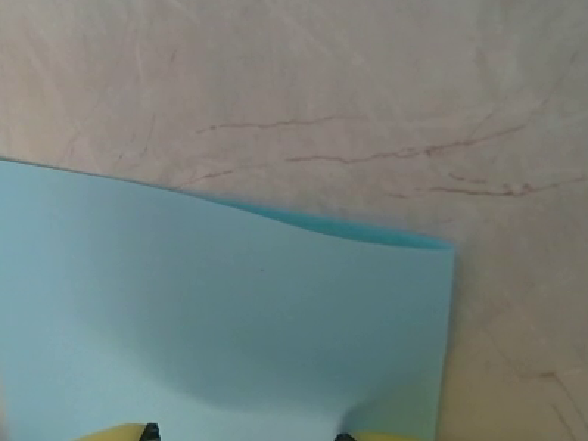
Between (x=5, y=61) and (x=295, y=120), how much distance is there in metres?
0.054

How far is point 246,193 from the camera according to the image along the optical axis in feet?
0.272

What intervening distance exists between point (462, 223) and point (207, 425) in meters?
0.060

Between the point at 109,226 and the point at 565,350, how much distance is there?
2.77 inches

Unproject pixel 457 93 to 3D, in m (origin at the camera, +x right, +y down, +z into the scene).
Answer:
(0.018, -0.014, 0.067)

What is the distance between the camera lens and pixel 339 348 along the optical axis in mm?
85

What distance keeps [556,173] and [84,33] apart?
6.8 cm

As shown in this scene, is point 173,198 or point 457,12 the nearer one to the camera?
point 457,12

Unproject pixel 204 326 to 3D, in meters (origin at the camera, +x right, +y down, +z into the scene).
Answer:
(-0.015, 0.018, 0.095)

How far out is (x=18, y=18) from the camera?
0.298 feet

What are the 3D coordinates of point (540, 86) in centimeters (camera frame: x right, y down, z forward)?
(2.6, -1.4, 6.3)

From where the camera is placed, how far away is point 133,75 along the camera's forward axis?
3.34 inches

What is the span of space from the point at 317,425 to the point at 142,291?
37 mm

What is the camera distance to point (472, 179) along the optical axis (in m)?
0.069

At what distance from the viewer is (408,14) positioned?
2.61 inches

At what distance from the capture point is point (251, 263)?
8.7 cm

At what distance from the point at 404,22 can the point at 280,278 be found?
3.9cm

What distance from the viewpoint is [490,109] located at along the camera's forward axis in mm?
66

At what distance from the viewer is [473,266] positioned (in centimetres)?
7.3
